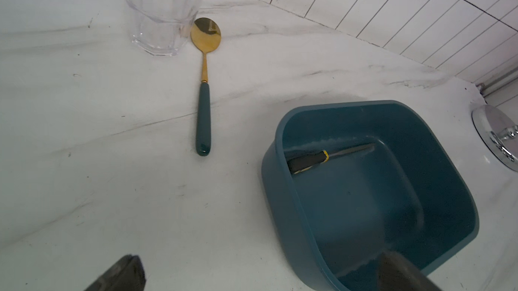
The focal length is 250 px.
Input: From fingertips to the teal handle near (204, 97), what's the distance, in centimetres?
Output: 20.5 cm.
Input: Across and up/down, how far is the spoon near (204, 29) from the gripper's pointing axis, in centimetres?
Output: Left by 6.1 cm / up by 4.1 cm.
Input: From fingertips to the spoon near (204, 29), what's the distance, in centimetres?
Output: 28.3 cm.
